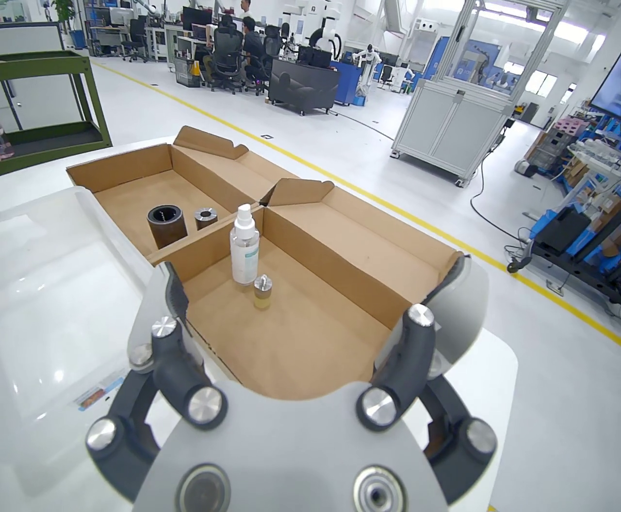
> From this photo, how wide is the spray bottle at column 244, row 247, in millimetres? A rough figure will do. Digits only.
39
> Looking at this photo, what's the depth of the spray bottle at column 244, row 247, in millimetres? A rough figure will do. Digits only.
312
